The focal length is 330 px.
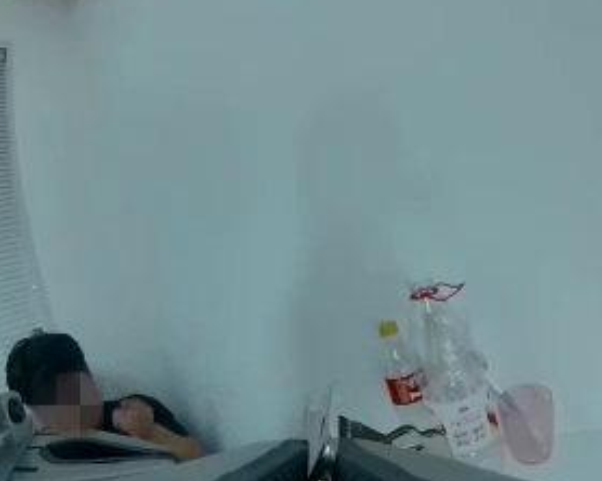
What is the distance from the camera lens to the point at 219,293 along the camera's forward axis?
678mm

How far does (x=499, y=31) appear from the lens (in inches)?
13.70

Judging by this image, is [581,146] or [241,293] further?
[241,293]

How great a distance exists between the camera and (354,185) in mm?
501

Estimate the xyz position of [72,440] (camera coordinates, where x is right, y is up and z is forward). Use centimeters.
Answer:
(-16.3, -13.4, 17.9)

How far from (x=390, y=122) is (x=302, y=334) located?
39.8 cm

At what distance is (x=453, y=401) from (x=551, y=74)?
0.427 metres

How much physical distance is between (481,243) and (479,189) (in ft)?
0.239

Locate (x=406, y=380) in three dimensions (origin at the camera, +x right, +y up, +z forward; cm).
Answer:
(15.4, -20.5, 43.9)

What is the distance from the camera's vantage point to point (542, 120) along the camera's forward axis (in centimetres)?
33.8

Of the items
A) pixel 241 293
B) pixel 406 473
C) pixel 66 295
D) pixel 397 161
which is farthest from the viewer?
pixel 66 295

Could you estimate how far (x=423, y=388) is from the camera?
0.390 meters

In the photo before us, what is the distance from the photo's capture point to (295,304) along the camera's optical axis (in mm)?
592

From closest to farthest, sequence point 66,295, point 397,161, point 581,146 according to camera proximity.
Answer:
point 581,146 < point 397,161 < point 66,295

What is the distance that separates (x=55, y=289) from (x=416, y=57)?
4.227 ft

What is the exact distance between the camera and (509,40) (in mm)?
343

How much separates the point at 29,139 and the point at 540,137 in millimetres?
1546

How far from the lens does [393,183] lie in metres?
0.469

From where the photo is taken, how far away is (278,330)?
0.621 m

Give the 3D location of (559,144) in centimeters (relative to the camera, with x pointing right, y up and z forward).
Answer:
(31.2, 12.6, 33.0)

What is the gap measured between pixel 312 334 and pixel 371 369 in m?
0.125

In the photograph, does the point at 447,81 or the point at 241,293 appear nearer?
the point at 447,81

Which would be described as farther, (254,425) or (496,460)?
(254,425)
